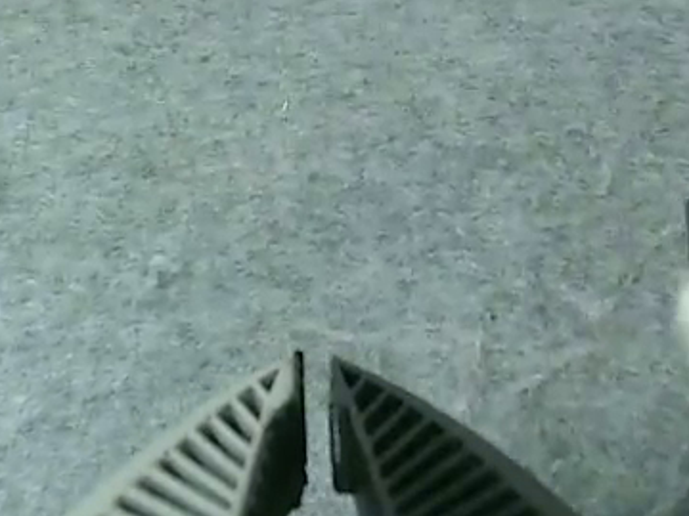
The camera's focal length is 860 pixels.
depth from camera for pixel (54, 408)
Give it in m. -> 0.244 m
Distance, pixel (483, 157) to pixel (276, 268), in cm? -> 7.5 cm
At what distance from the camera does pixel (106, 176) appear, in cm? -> 28.5 cm
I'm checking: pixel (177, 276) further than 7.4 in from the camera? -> Yes
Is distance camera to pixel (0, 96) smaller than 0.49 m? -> Yes
